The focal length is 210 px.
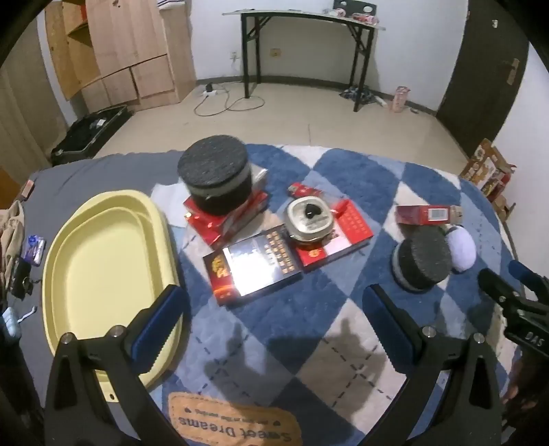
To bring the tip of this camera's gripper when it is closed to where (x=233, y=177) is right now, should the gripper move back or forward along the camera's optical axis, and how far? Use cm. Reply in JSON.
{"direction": "forward", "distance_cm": 3.9}

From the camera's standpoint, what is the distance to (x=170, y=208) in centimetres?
26.0

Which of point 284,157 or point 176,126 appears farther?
point 176,126

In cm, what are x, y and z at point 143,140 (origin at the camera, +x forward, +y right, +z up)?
(112.8, -85.1, 59.0)

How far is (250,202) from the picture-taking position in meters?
0.23

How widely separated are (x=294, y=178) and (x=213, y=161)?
13.8 centimetres

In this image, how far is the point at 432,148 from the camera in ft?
3.84

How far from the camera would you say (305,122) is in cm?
119.7

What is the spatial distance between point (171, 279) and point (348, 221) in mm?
199

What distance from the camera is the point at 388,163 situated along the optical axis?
302 millimetres

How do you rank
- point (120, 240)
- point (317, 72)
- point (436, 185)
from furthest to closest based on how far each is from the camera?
point (317, 72) > point (436, 185) > point (120, 240)

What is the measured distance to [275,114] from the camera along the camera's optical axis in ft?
4.09

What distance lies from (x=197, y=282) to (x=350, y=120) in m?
1.47

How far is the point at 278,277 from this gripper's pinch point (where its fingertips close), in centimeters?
7.1

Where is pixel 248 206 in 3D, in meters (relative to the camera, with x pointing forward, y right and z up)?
(0.229, -0.024, 0.025)

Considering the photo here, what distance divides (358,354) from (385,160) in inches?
11.65

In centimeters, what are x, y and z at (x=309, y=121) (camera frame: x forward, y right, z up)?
(120.7, 25.1, 68.6)

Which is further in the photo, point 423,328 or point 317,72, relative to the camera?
point 317,72

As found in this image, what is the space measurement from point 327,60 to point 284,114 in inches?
32.45

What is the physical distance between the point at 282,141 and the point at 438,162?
44.65 inches

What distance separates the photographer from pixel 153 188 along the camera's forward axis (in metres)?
0.28

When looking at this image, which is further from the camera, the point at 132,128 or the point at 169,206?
the point at 132,128

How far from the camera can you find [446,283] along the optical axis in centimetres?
20.5

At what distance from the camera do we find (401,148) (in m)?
1.12

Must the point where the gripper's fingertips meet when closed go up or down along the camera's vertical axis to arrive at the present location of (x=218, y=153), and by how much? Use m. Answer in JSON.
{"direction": "up", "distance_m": 0.102}

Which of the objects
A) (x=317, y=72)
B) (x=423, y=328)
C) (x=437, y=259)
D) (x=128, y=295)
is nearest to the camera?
(x=423, y=328)

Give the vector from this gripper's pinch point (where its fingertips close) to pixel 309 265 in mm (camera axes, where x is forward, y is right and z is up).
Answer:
(76, 39, -2)
